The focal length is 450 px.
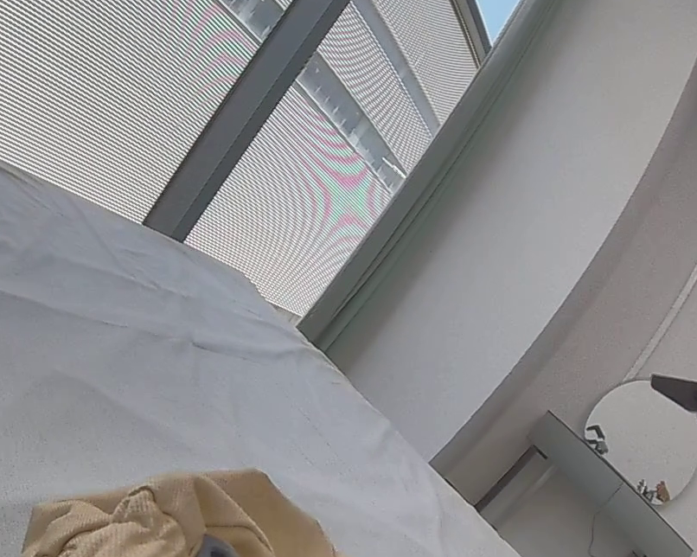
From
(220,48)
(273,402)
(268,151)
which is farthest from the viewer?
(268,151)

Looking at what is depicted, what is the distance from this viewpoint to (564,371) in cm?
253.2

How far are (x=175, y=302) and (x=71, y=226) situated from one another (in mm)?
277

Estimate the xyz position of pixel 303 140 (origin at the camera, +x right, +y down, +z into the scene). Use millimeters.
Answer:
(-149, -519, 1683)

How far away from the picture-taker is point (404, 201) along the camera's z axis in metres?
2.17

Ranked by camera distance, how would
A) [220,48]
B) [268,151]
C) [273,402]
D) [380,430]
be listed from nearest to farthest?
[273,402], [380,430], [220,48], [268,151]

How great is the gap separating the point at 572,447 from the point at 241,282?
1724mm

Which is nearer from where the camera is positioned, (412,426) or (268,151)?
(268,151)

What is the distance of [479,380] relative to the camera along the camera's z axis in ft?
6.64

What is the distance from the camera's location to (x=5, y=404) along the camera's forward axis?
276mm

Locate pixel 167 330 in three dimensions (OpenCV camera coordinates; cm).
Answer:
(-28.4, 8.4, 67.2)

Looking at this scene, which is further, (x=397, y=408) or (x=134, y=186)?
(x=397, y=408)

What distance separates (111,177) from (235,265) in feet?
2.07

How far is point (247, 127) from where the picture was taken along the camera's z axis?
142.3 centimetres

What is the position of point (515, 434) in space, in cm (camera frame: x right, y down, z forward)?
(97.2, 83.4, 251.3)

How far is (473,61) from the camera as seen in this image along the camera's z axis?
7.715 ft

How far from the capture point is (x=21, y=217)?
62.6 centimetres

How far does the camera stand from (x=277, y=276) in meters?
1.96

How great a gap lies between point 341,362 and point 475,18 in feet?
5.95

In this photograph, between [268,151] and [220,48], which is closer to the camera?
[220,48]

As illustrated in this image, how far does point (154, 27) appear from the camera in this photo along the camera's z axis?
3.682 ft

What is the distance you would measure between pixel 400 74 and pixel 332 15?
0.56 metres

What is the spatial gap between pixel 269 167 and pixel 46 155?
79.5cm
